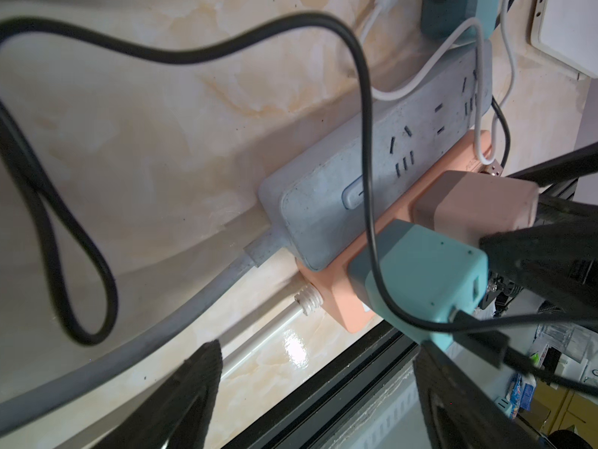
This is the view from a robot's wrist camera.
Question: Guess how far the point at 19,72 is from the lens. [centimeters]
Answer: Depth: 7.3cm.

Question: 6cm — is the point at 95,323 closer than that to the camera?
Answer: no

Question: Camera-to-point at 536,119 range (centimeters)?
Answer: Estimated at 28.8cm.

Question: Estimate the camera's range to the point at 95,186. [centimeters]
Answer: Its depth is about 8.8cm.

